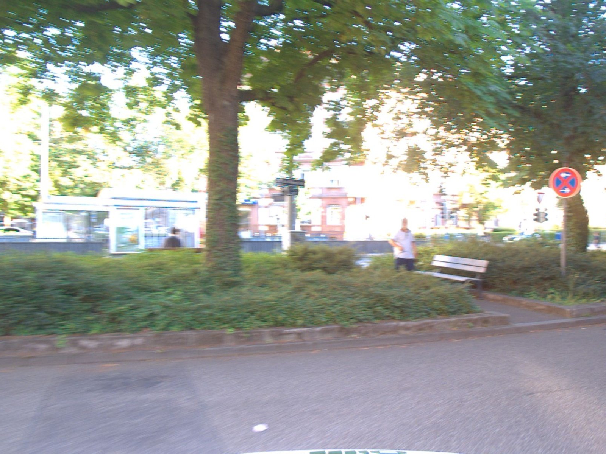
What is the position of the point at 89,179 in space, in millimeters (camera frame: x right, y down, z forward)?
(-14322, -3042, 41578)

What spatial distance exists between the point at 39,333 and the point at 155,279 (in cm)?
250

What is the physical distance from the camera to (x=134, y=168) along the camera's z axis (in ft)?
149

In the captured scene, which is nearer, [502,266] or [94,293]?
[94,293]

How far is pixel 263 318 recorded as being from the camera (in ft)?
28.3

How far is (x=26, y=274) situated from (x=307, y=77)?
22.4ft

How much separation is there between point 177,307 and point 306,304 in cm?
181

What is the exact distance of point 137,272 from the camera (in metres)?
9.50

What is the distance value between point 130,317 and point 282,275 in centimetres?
347

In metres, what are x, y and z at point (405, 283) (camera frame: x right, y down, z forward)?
(1.79, 0.94, 10.57)

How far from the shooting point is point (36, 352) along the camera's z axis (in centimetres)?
744

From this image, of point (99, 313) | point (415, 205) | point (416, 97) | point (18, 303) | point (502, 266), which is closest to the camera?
point (18, 303)

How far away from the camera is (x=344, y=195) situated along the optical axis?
6229 cm

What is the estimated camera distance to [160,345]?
7763 millimetres

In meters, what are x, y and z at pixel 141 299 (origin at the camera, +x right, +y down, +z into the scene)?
(-2.17, 0.93, 8.33)

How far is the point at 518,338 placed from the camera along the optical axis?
348 inches

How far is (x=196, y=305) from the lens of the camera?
8395mm

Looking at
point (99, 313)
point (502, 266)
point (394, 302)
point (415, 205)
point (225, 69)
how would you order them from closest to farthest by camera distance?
point (99, 313), point (394, 302), point (225, 69), point (502, 266), point (415, 205)

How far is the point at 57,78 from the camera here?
1439 centimetres

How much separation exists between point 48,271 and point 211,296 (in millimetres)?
2202

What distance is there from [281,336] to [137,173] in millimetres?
37056

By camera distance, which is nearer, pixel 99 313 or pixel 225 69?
pixel 99 313

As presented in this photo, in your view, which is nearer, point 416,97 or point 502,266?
point 502,266
